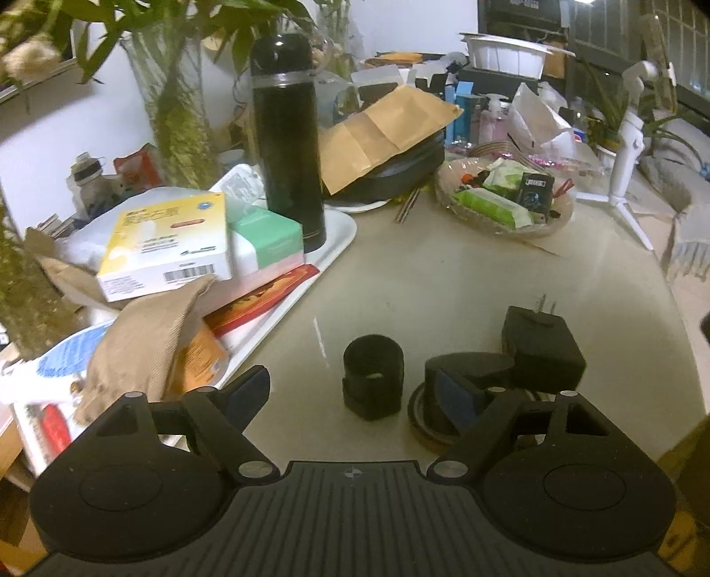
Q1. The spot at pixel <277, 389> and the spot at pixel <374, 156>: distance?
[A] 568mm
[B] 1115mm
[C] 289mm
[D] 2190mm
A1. C

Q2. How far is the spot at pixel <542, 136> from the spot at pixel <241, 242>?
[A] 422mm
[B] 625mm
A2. B

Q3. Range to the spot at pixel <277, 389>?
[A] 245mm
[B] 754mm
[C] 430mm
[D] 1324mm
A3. A

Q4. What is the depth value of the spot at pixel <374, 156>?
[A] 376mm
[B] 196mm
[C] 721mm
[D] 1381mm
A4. A

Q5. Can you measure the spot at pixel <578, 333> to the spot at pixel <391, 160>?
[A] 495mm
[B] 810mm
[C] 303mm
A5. C

